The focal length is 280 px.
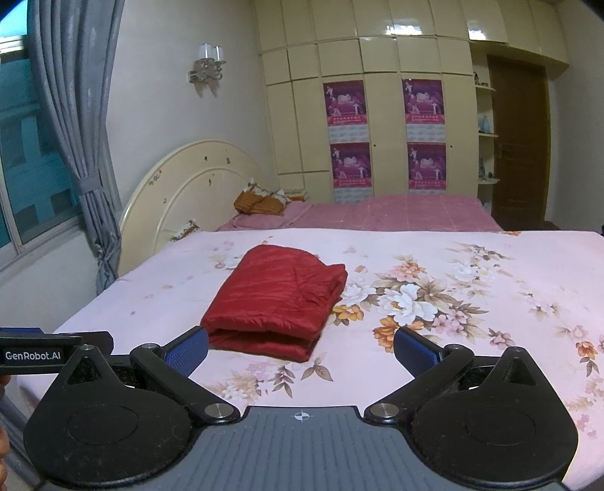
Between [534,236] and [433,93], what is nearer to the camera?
[534,236]

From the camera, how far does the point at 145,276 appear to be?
798 mm

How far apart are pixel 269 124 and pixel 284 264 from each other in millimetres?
2508

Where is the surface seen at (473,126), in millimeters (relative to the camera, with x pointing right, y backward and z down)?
(1641, -2126, -1304)

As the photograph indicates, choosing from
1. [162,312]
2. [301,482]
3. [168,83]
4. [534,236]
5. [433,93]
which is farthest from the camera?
[433,93]

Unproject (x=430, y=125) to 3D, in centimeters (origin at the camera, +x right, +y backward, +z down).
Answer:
(121.8, -226.2, -129.1)

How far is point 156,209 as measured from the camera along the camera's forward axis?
1335 mm

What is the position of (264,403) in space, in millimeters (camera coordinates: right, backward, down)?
(-55, -372, 206)

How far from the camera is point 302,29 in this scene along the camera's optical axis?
211.6 cm

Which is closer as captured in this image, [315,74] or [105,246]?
[105,246]

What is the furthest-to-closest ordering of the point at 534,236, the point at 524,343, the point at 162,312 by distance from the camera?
the point at 534,236 → the point at 162,312 → the point at 524,343

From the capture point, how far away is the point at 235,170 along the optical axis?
6.804ft

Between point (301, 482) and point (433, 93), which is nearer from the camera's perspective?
point (301, 482)

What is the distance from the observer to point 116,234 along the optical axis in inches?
41.92

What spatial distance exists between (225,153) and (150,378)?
2.091 meters

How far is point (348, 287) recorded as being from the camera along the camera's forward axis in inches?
25.39

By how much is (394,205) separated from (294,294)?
1737mm

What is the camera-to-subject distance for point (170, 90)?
54.46 inches

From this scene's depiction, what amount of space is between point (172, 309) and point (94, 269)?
795mm

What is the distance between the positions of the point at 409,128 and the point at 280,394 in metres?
2.654

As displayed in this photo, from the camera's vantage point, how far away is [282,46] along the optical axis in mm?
2246

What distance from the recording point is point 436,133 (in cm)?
228.1

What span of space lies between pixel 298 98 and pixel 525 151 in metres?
2.678
